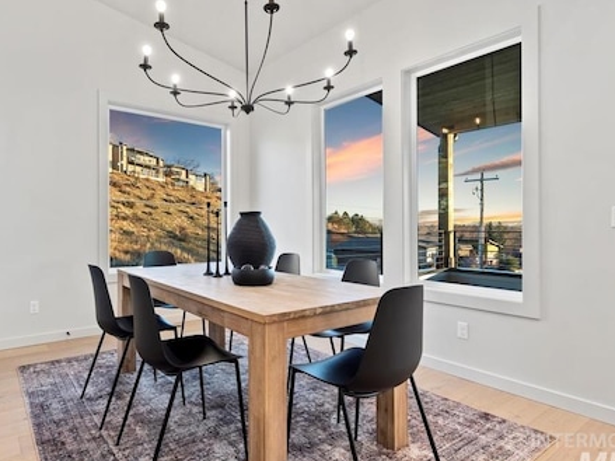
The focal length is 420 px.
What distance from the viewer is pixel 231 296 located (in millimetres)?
1921

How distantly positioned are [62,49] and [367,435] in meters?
3.95

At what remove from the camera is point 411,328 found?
5.67ft

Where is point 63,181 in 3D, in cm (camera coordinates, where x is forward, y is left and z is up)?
(358, 223, 45)

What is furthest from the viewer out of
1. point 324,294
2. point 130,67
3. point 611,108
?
point 130,67

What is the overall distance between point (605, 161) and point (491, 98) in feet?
2.99

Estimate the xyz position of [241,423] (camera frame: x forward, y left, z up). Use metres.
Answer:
(2.10, 0.34, -0.97)

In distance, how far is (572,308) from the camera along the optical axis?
8.71 ft

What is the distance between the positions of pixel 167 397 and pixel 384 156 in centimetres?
246

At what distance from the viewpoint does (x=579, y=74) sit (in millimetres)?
2596

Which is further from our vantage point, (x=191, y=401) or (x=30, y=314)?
(x=30, y=314)

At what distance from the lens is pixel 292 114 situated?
14.7 feet

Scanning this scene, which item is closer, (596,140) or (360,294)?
(360,294)

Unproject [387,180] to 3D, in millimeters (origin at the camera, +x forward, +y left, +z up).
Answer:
(3559, -638, 419)

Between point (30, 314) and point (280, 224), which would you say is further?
point (280, 224)

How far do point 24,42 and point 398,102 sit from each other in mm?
3251

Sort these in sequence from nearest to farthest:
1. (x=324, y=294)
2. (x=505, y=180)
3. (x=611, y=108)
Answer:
(x=324, y=294) < (x=611, y=108) < (x=505, y=180)

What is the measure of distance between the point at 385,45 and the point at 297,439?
118 inches

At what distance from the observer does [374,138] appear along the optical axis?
3.88 m

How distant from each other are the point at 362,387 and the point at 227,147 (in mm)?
3821

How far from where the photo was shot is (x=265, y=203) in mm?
4867

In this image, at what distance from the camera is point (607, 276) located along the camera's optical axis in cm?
253

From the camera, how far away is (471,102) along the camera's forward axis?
326 cm
